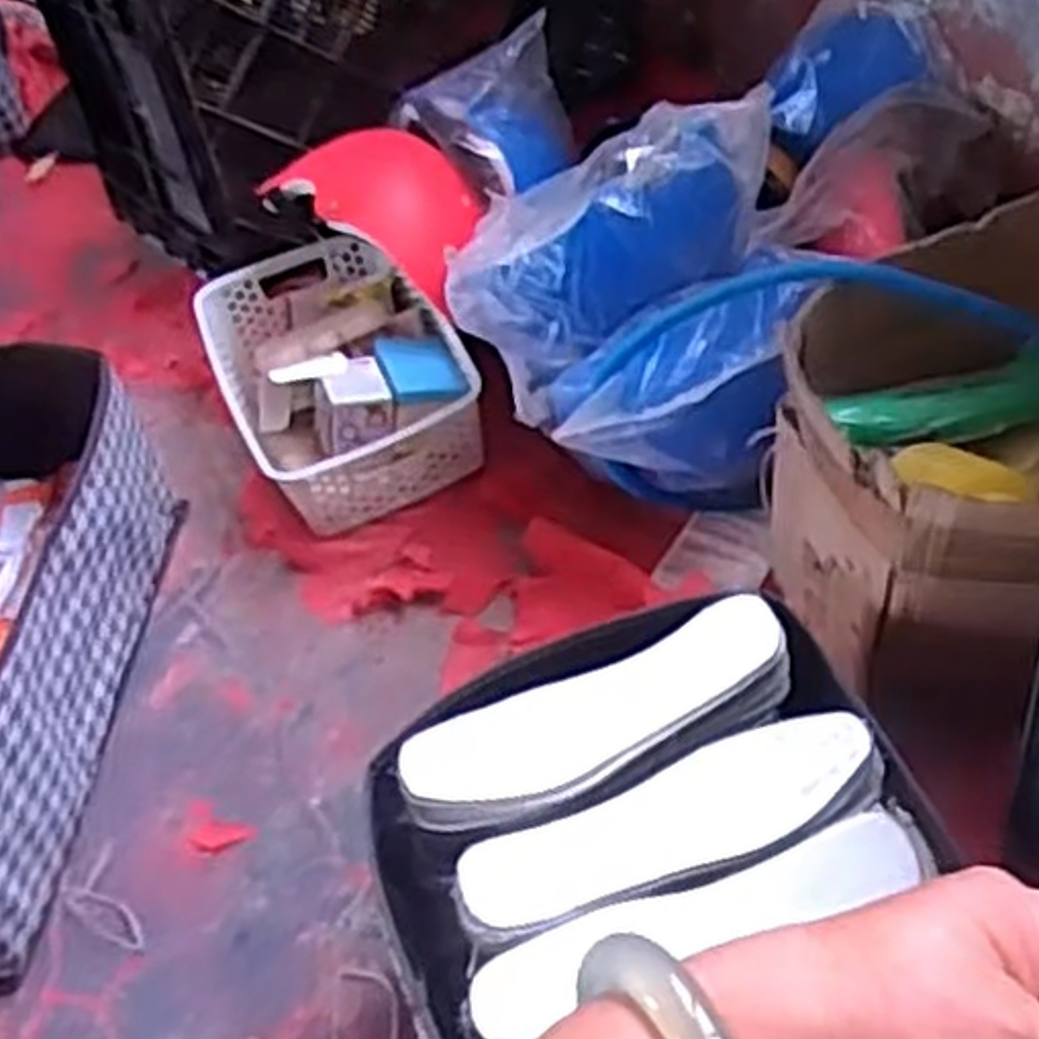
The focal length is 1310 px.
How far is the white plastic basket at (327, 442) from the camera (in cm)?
118.5
